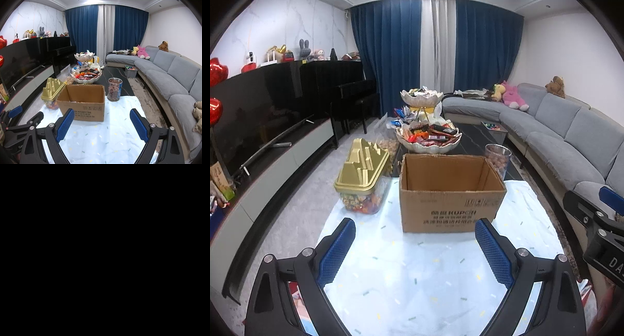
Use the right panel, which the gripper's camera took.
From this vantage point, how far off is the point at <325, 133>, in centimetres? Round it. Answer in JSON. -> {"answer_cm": 146}
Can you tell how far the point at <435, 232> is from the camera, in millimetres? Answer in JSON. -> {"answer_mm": 395}
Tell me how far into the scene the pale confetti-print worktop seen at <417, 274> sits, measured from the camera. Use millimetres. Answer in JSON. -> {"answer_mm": 308}
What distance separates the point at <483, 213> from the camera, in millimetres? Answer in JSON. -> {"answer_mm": 343}
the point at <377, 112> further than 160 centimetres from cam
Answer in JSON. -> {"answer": true}
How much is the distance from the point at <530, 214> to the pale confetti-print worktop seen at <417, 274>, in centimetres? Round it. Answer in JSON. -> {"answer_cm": 41}
